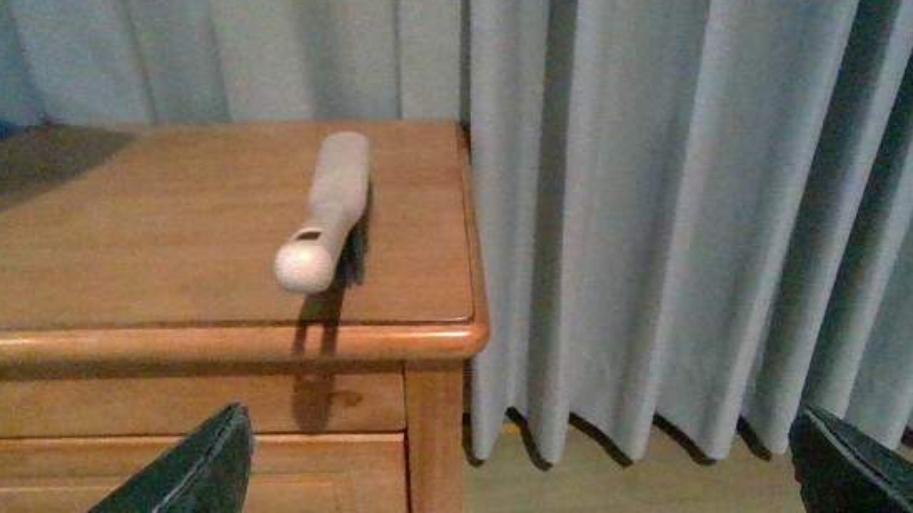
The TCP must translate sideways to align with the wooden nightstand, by 23.6 cm left.
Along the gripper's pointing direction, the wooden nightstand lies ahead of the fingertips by 28.2 cm.
